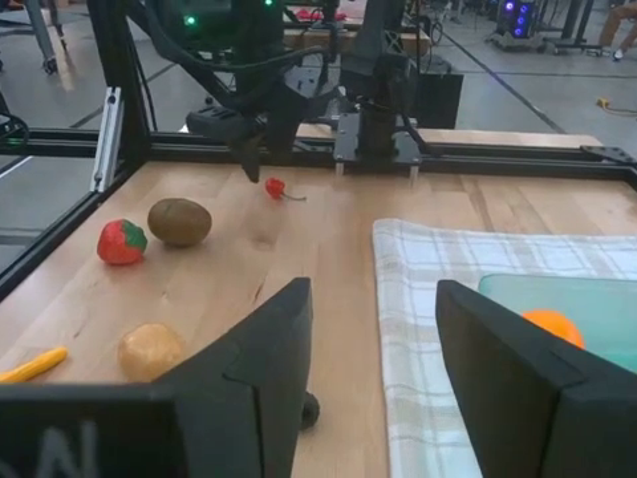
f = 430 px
The distance between the lens and the spot at (538,458) is 64 mm.
The camera sees the spot at (451,433) at a depth of 285 mm.
The depth gap between the spot at (178,171) and the farther spot at (627,27) is 3923 mm.
From the viewpoint of this photo, the spot at (323,279) is 422 mm away.
In camera coordinates, the spot at (485,214) has a depth of 526 mm.
The z-distance from the camera to the spot at (333,343) is 353 mm.
The estimated distance from the spot at (627,27) to the spot at (538,458) is 6073 mm.
